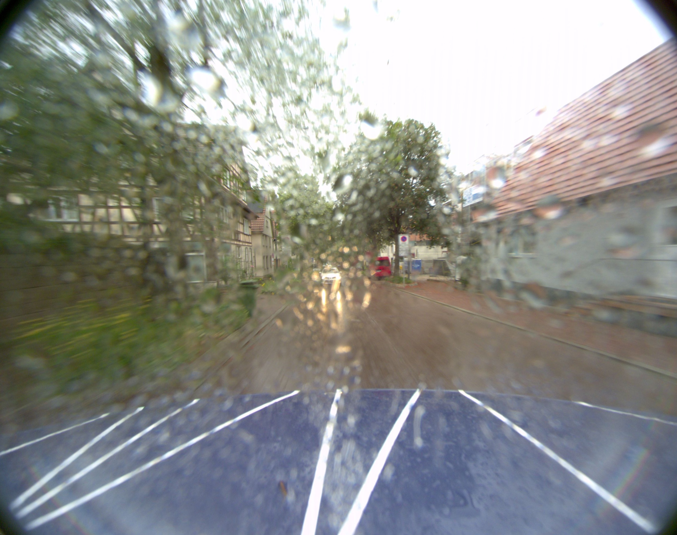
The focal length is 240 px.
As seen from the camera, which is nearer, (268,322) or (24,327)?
(24,327)

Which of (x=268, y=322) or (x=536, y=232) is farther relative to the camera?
(x=536, y=232)

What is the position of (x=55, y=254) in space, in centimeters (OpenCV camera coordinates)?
(-566, -31, 473)

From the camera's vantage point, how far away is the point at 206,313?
580 centimetres

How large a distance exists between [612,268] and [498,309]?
290cm

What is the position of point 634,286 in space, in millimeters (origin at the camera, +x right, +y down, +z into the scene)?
(6400, 361, 5165)

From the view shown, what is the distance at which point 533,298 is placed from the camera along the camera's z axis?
7862mm

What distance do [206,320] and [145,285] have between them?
241cm

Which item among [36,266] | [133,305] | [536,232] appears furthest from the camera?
[536,232]

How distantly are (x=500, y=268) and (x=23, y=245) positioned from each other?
43.8 ft

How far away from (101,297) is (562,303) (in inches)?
475

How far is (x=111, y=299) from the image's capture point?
585 centimetres

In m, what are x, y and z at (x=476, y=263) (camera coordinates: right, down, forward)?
(6.92, -0.32, 12.01)

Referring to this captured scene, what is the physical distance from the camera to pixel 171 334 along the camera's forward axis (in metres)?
4.26

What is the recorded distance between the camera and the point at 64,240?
529cm

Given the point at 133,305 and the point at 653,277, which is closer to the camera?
the point at 653,277

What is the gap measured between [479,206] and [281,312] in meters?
24.7

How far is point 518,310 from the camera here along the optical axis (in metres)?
7.65

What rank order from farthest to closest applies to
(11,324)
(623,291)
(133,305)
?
1. (133,305)
2. (623,291)
3. (11,324)

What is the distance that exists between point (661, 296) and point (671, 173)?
241cm

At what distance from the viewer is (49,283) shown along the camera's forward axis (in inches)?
183

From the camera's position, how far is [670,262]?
4711 millimetres

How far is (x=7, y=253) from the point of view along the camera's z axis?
4025 millimetres
